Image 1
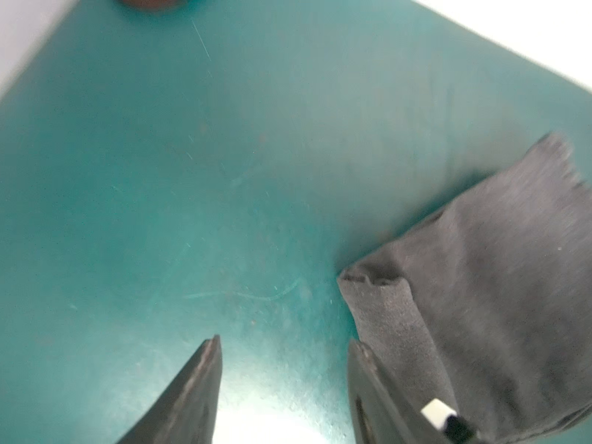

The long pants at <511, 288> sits 261 millimeters from the camera.
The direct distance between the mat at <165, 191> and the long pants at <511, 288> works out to 360 millimeters.
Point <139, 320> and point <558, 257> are 425 millimeters apart.
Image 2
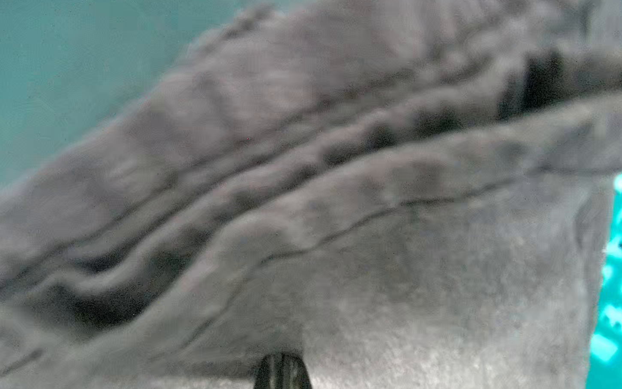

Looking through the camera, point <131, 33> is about 78 millimeters away.
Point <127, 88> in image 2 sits 81 millimeters from the camera.
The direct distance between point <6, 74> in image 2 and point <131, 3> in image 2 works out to 37 millimeters.
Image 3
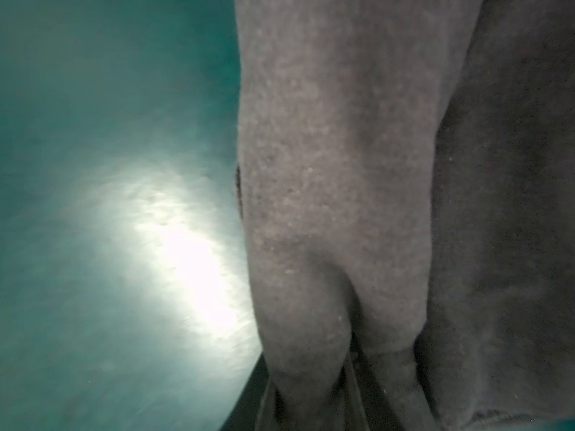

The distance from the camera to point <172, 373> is 127 millimeters.
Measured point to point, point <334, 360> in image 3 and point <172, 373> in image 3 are 99 millimeters apart.
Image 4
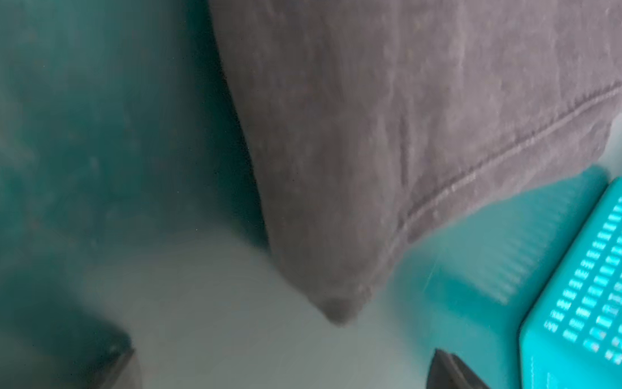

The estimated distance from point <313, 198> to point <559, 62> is 130 millimeters.
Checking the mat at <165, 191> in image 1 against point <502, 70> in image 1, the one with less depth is the mat at <165, 191> in image 1.
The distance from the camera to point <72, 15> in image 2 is 74 millimeters.
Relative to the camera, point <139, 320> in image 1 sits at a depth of 217 millimeters.
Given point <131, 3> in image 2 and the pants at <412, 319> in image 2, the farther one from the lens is the pants at <412, 319> in image 2.
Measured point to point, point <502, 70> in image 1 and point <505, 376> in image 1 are 331 millimeters apart.
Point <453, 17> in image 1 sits 327 millimeters from the camera.
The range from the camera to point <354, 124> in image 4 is 90 millimeters.
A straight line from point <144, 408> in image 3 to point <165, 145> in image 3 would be 126 millimeters long.
